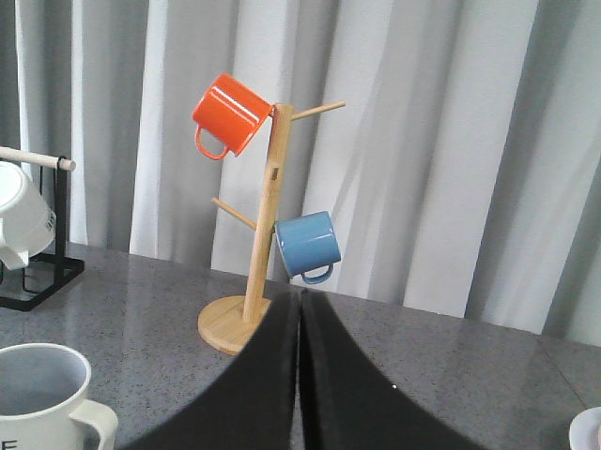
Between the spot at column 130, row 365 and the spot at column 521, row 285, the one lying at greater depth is the spot at column 521, row 285.
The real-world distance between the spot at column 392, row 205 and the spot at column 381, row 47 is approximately 23.0 cm.
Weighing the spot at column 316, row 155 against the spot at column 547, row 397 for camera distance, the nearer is the spot at column 547, row 397.
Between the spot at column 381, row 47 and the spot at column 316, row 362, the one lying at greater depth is the spot at column 381, row 47.
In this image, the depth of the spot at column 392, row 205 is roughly 70.5 cm.
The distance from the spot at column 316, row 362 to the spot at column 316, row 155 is 62.0 cm.
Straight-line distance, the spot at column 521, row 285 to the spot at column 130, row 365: 55.6 cm.
